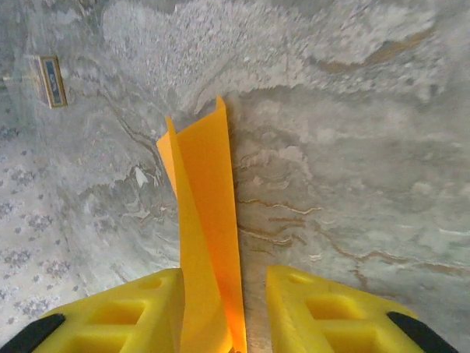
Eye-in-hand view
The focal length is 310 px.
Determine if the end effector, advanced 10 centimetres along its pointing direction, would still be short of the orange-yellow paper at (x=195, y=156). no
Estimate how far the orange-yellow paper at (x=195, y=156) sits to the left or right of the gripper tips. 0.6 inches to the left
